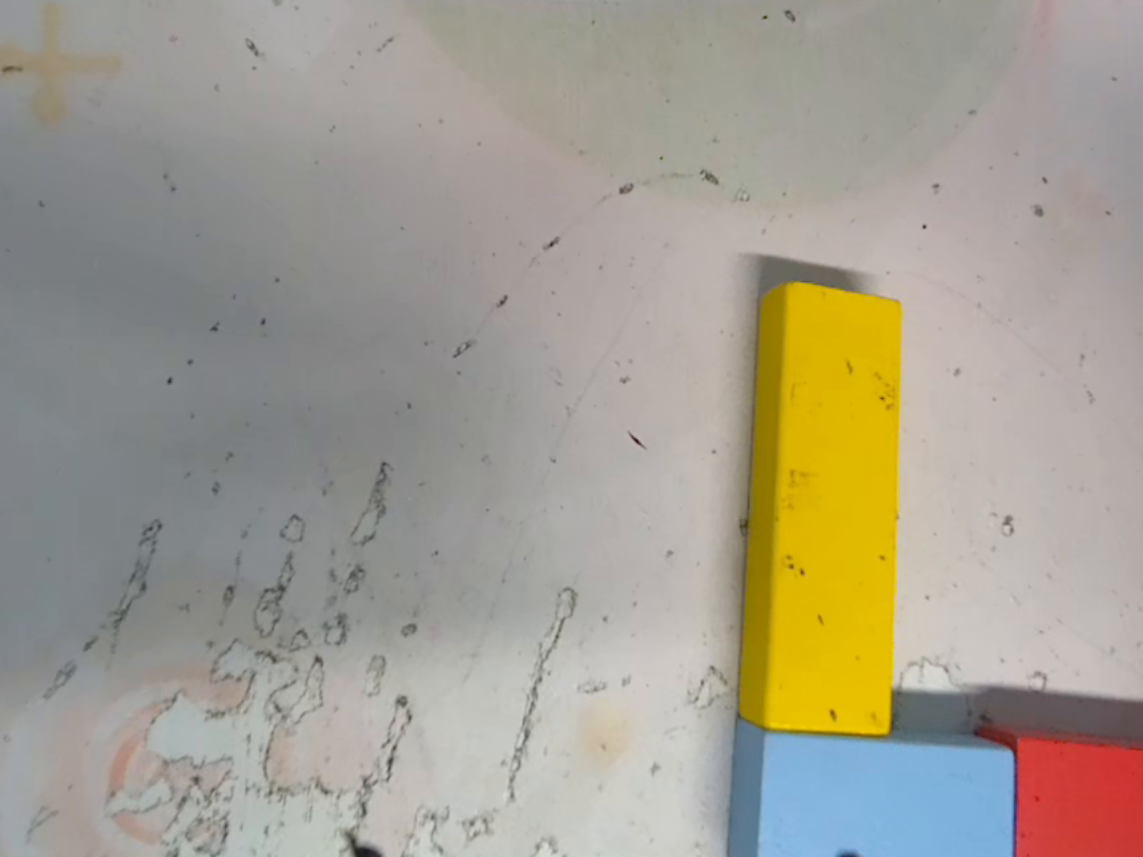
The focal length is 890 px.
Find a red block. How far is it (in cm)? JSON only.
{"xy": [1123, 823], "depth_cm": 20.1}
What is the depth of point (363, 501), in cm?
18.4
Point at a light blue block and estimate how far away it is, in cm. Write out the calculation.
Location: (901, 800)
Opposite edges: (731, 803), (1014, 812)
Size in pixels = sqrt((1014 - 731)^2 + (812 - 803)^2) = 283 px
Physical size ≈ 6.3 cm
Depth = focal length * physical size / size in pixels = 890 * 6.3 / 283 = 19.8 cm
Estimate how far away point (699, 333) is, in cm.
20.7
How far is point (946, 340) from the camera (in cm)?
22.3
